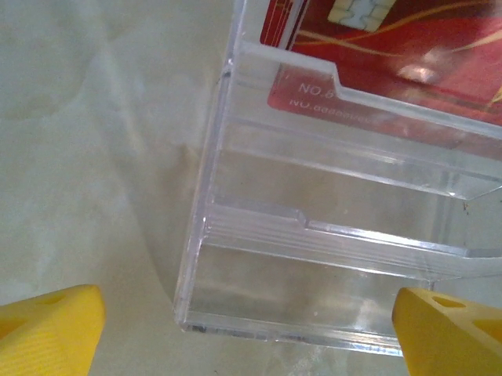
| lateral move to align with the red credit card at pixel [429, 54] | right: 4 cm |
